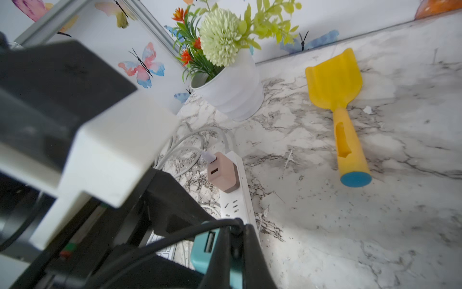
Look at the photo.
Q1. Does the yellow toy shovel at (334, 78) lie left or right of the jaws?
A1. I'm going with right.

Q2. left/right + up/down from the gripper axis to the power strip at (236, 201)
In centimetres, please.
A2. Move 0.5 cm right and 8.2 cm down.

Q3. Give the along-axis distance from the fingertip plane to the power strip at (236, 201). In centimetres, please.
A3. Around 10.8 cm forward.

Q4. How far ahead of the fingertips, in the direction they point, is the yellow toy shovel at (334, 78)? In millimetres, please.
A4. 205 mm ahead.

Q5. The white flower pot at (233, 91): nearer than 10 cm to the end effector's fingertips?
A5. Nope

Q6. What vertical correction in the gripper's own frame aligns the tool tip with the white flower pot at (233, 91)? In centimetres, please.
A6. Move 3.6 cm up.

